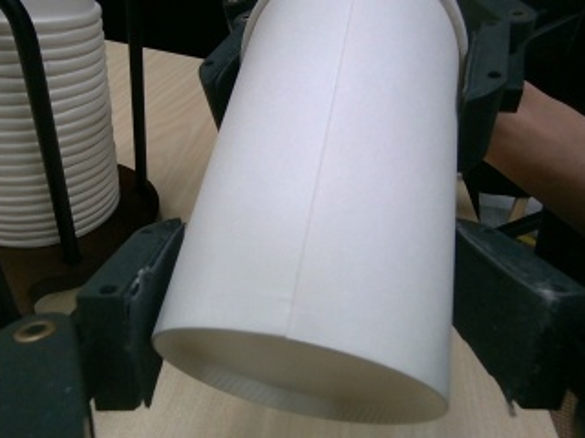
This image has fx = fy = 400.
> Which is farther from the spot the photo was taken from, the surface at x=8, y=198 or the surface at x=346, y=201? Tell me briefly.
I think the surface at x=8, y=198.
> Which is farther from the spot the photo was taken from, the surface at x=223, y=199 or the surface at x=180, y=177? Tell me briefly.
I think the surface at x=180, y=177.
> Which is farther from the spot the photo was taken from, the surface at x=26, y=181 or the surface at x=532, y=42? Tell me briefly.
I think the surface at x=26, y=181.
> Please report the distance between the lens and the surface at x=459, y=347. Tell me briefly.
The camera is 7.6 inches from the surface at x=459, y=347.
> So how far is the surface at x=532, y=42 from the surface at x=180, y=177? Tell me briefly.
My estimate is 8.4 inches.
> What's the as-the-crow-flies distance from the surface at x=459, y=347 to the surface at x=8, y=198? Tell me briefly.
Roughly 8.5 inches in a straight line.
